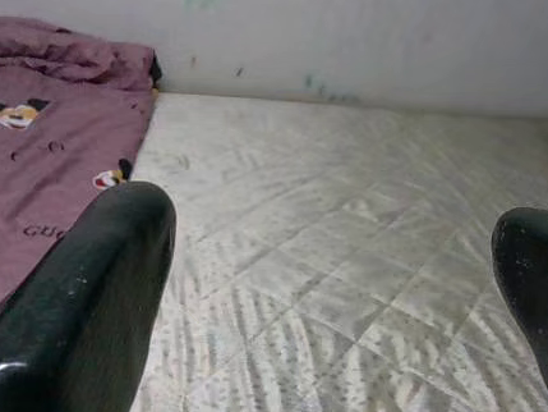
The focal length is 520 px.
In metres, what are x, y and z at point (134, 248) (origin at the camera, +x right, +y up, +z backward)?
(-0.021, -0.006, -0.082)

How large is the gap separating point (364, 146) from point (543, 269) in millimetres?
1132

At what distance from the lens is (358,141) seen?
1211mm

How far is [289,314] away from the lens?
68.8cm

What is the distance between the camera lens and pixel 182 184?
940mm

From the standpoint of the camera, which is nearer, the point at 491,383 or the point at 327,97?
the point at 491,383

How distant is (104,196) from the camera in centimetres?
9.5

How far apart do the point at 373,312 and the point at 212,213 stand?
320 mm

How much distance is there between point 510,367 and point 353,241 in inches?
11.97

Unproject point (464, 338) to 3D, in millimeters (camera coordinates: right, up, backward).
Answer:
(253, -176, -683)

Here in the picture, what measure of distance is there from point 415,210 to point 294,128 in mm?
396

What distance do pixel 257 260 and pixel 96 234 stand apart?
0.70 metres

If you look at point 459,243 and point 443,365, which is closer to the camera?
point 443,365

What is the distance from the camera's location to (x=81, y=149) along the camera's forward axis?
0.94m

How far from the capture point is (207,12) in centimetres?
126.7

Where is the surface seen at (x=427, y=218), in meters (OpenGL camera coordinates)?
(0.282, -0.021, -0.942)

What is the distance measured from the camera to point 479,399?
0.60 meters

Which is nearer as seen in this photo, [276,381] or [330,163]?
[276,381]

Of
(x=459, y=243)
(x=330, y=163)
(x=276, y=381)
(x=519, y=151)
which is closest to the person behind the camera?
(x=276, y=381)

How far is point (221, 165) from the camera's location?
1021 mm

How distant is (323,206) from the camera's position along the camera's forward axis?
3.061ft

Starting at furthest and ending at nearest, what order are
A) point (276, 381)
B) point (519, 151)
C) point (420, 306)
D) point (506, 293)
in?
point (519, 151)
point (420, 306)
point (276, 381)
point (506, 293)

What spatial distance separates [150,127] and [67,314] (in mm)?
1108
